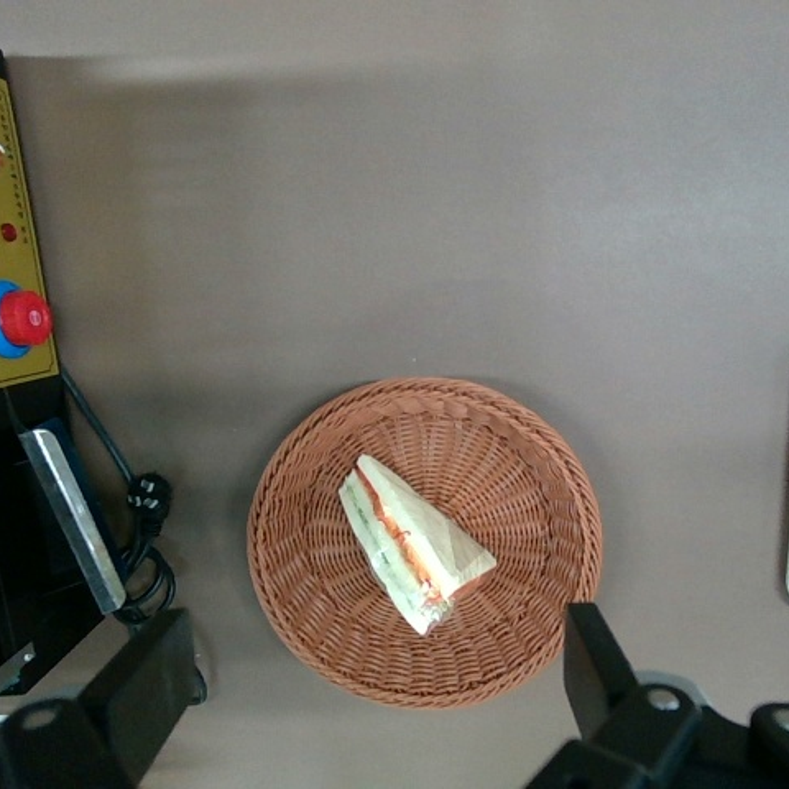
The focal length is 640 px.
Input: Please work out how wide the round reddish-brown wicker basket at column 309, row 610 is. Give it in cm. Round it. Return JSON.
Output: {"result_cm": 29}
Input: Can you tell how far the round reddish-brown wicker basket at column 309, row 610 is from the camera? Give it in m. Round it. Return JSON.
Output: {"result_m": 0.56}
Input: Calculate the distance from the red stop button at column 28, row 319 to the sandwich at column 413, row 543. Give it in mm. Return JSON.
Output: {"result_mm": 331}
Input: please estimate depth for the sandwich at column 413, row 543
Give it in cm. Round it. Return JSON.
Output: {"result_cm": 48}
